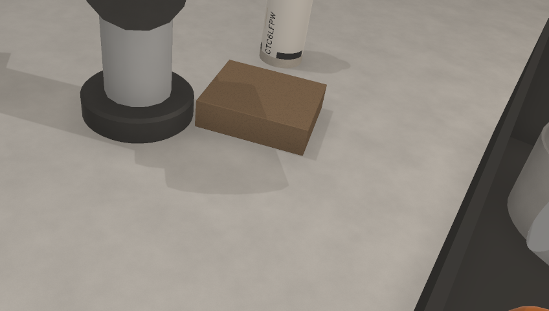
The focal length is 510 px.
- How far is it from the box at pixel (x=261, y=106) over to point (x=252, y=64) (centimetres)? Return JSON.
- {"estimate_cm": 18.7}
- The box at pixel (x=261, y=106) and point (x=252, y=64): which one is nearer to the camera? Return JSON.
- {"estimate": "box at pixel (x=261, y=106)"}
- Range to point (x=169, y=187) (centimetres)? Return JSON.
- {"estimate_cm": 54.7}
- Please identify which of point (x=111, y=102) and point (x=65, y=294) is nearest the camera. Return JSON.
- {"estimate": "point (x=65, y=294)"}
